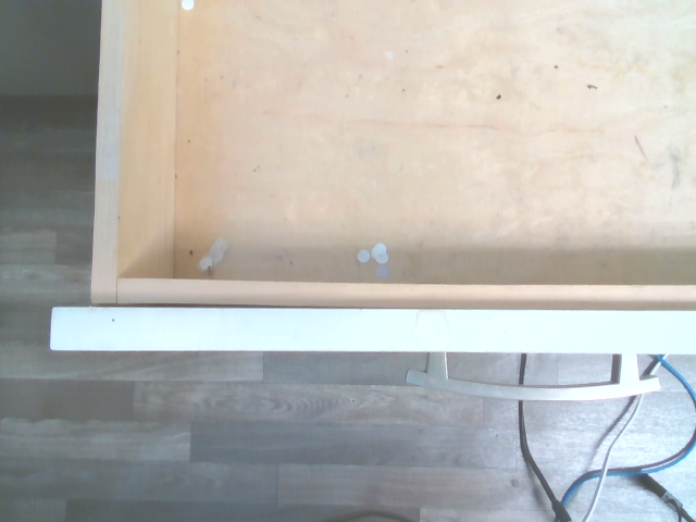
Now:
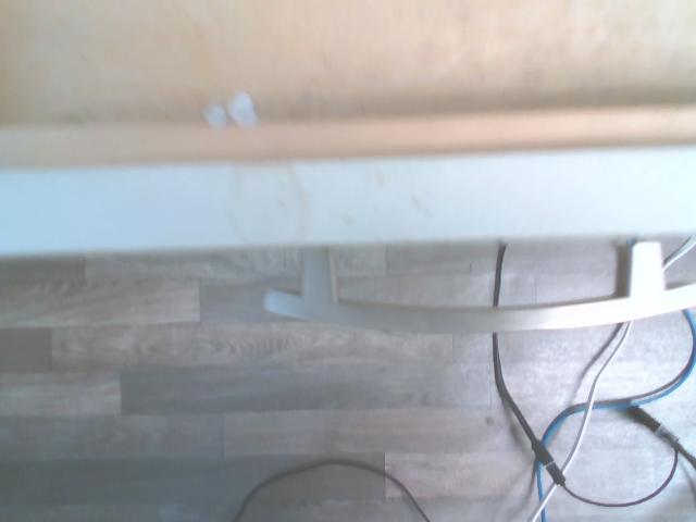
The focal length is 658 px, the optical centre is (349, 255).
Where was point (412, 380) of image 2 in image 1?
[446, 441]
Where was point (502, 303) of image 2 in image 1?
[530, 378]
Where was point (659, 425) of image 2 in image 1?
[665, 492]
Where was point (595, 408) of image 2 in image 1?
[609, 474]
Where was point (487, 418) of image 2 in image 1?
[513, 479]
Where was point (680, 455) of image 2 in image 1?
[683, 519]
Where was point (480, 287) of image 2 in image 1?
[507, 361]
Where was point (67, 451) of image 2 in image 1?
[140, 493]
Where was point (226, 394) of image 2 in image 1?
[282, 447]
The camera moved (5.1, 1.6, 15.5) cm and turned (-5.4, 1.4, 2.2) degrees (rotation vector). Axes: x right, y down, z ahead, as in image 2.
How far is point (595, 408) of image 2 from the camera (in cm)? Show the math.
Match in image 1: (609, 474)
Lens distortion: small
Without the rotation = (609, 474) rotated by (5.4, -1.4, -2.2) degrees = (591, 396)
Shift in y = 396 - 408 = -12 px
Pixels from centre = 396 - 255 = 141 px
Depth = (focal length * move down - pixels from centre * move ahead) / shift = (658 * 1.6 - 141 * 15.5) / (-12) = (1052.8 - 2185.5) / (-12) = -1132.7 / (-12) = 94.4 cm
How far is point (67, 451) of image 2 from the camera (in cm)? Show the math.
Match in image 1: (140, 493)
Lens distortion: small
Without the rotation = (140, 493) rotated by (5.4, -1.4, -2.2) degrees = (137, 434)
Shift in x = 137 - 67 = 70 px
Pixels from centre = 137 - 349 = -212 px
Depth = (focal length * move right - pixels from centre * move ahead) / shift = (658 * 5.1 - (-212) * 15.5) / 70 = (3355.8 - (-3286)) / 70 = 6641.8 / 70 = 94.9 cm
